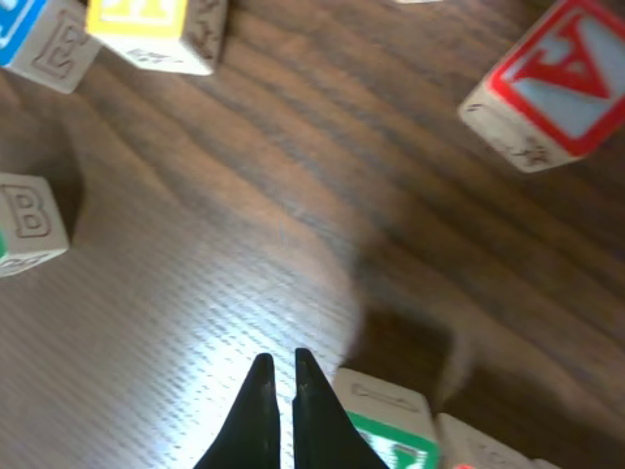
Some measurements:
less depth (the green-faced block seen at x=387, y=437 vs the spot at pixel x=423, y=258): The green-faced block seen at x=387, y=437.
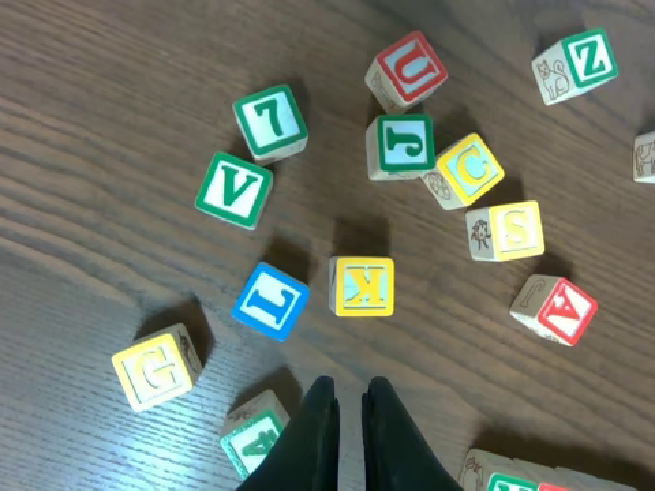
less depth (the spot at pixel x=395, y=398 vs the spot at pixel x=557, y=74): The spot at pixel x=395, y=398.
